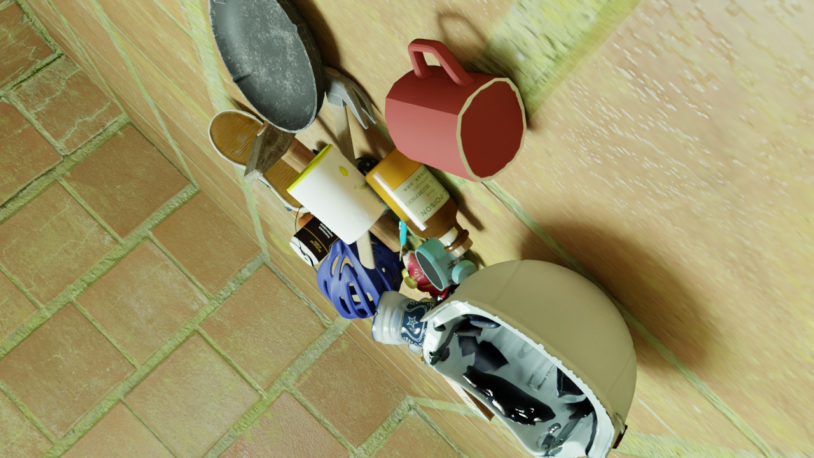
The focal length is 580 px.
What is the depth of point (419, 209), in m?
0.703
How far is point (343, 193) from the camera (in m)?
0.710
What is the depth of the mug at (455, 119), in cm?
50.7
